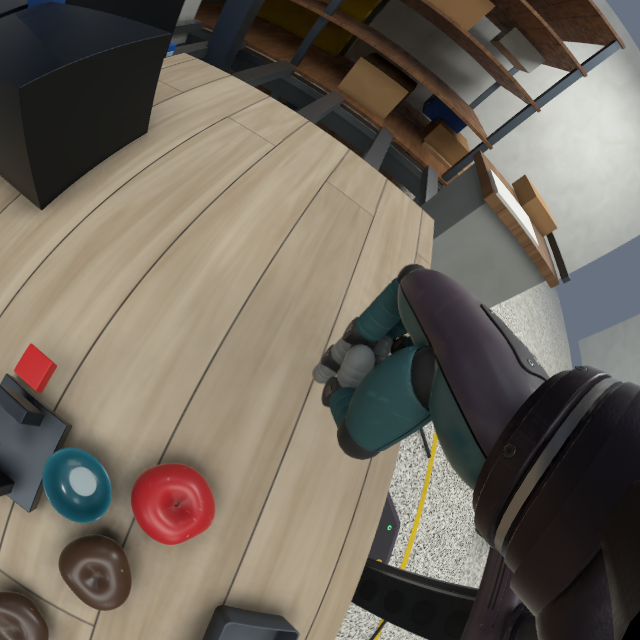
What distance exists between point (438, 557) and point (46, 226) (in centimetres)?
205.9

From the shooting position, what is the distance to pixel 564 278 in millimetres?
988

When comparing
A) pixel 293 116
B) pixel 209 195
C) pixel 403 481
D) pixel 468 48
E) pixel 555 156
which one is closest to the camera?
pixel 209 195

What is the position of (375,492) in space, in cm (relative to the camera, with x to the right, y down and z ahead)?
(8.7, 26.9, 40.9)

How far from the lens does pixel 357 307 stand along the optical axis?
52.8cm

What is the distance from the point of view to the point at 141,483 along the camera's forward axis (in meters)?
0.23

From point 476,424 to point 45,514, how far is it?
412 millimetres

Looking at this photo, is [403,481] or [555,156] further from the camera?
[555,156]

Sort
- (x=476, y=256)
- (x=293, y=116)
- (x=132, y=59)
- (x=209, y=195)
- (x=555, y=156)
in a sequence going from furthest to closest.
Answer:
1. (x=555, y=156)
2. (x=476, y=256)
3. (x=293, y=116)
4. (x=209, y=195)
5. (x=132, y=59)

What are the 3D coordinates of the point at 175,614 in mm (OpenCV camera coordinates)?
(-174, 354, 203)

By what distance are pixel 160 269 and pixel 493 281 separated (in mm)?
1329

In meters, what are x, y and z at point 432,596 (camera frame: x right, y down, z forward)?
(0.229, 0.564, 0.394)

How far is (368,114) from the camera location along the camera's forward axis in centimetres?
187.8

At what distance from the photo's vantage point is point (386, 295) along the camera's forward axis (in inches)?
5.70

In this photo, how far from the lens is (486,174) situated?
979mm

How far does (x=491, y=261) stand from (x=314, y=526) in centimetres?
122.0

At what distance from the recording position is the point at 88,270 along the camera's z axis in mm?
310

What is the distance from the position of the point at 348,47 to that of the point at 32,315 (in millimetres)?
3743

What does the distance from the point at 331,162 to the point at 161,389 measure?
0.63m

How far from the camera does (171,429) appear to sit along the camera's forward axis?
0.31 meters

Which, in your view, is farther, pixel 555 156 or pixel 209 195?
pixel 555 156

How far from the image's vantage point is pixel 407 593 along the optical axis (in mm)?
441

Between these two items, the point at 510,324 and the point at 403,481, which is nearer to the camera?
the point at 403,481
